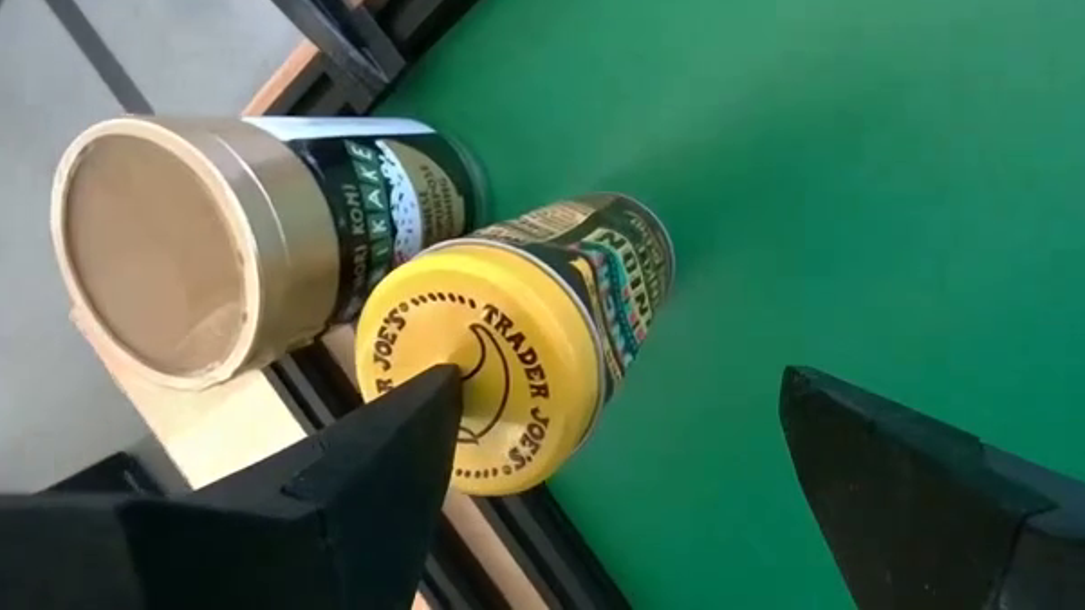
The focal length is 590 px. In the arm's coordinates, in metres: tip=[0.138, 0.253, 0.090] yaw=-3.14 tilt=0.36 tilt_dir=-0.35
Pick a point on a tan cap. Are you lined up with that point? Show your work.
Tan cap: pixel (157, 248)
Spot straight below the gripper: (604, 392)
Offset right in the image ≈ -0.085 m
Offset up in the image ≈ 0.026 m
Image right, in the arm's axes = (cos(yaw), sin(yaw)) = (cos(-3.14), sin(-3.14)) = (-1.000, -0.002)
Image up, in the arm's axes = (-sin(yaw), cos(yaw)) = (0.002, -1.000)
Move = offset right · image right + offset up · image up = -0.085 · (-1.000, -0.002) + 0.026 · (0.002, -1.000) = (0.085, -0.026) m
New position = tip + move = (0.138, 0.253) + (0.085, -0.026) = (0.223, 0.227) m
Distance to move = √(0.085² + (-0.026)²) = 0.089 m
Lined up (within 0.02 m)? 0.089 ≥ 0.02, so no
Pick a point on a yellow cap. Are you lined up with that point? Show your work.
Yellow cap: pixel (491, 367)
Spot straight below the gripper: (604, 392)
Offset right in the image ≈ -0.015 m
Offset up in the image ≈ 0.010 m
Image right, in the arm's axes = (cos(yaw), sin(yaw)) = (cos(-3.14), sin(-3.14)) = (-1.000, -0.002)
Image up, in the arm's axes = (-sin(yaw), cos(yaw)) = (0.002, -1.000)
Move = offset right · image right + offset up · image up = -0.015 · (-1.000, -0.002) + 0.010 · (0.002, -1.000) = (0.015, -0.010) m
New position = tip + move = (0.138, 0.253) + (0.015, -0.010) = (0.153, 0.243) m
Distance to move = √(0.015² + (-0.010)²) = 0.018 m
Lined up (within 0.02 m)? 0.018 < 0.02, so yes
